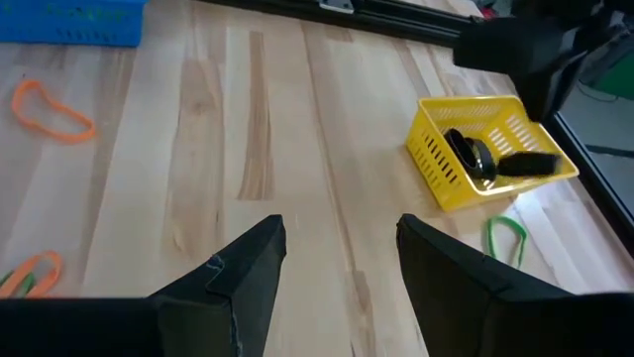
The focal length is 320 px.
Input: Quick check: if the gripper pushes 20 cm straight ahead, do the fingertips stop short of the yellow basket located at (489, 118)? Yes or no?
Output: Yes
Input: If the teal-blue basket located at (102, 23) stays put, which way does the yellow basket located at (489, 118) go to reach it, right or left?
Output: Left
Input: The yellow basket located at (489, 118) doesn't move. Which direction in the frame, up or down, does the teal-blue basket located at (102, 23) have to travel to reach it?
Output: Down
